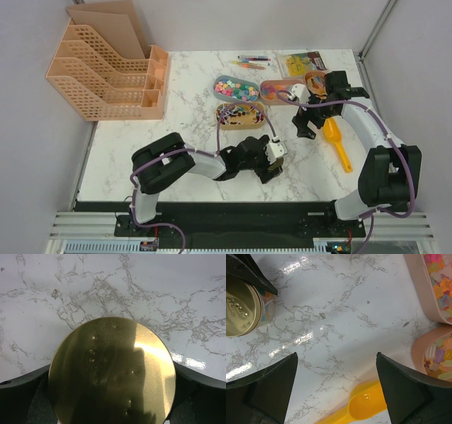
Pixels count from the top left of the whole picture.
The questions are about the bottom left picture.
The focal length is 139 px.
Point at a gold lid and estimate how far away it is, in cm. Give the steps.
Pixel: (112, 371)
Opposite edges: (49, 370), (174, 370)
Span in pixels = 174 - 49 = 125 px
Real span ≈ 7.9 cm
Depth = focal length × real span / span in pixels = 139 × 7.9 / 125 = 8.8 cm
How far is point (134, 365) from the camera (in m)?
0.09
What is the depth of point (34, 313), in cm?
16.9
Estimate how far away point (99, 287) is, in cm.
17.1
